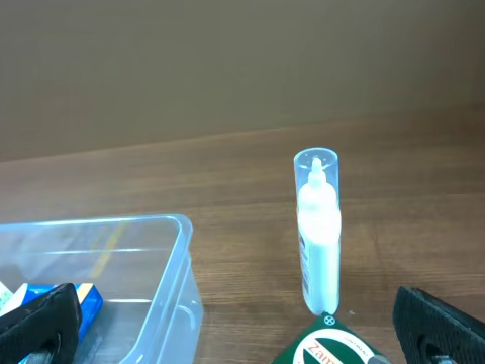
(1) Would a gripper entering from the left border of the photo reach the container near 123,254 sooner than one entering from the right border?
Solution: yes
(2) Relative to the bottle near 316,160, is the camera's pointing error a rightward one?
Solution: no
